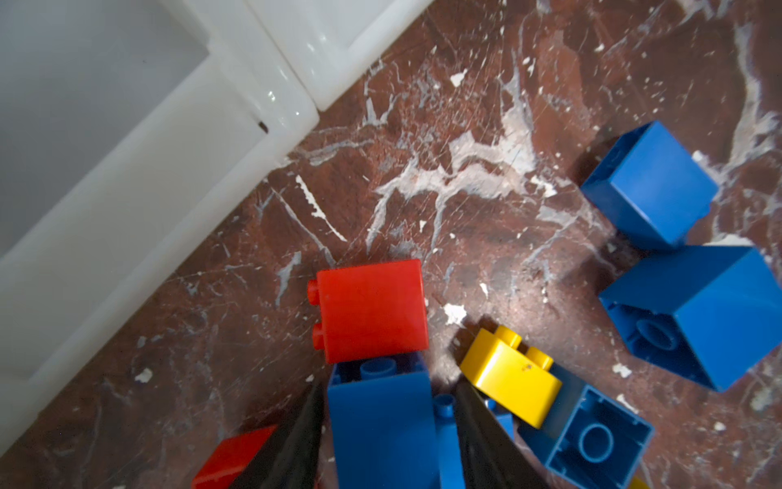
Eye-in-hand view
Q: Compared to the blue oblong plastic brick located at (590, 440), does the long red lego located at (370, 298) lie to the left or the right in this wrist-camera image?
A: left
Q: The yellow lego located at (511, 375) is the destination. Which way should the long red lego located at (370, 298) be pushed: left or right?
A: right
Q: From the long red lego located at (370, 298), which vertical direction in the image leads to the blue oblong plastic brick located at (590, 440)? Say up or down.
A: down
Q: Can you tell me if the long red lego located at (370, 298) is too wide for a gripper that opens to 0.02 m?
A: yes
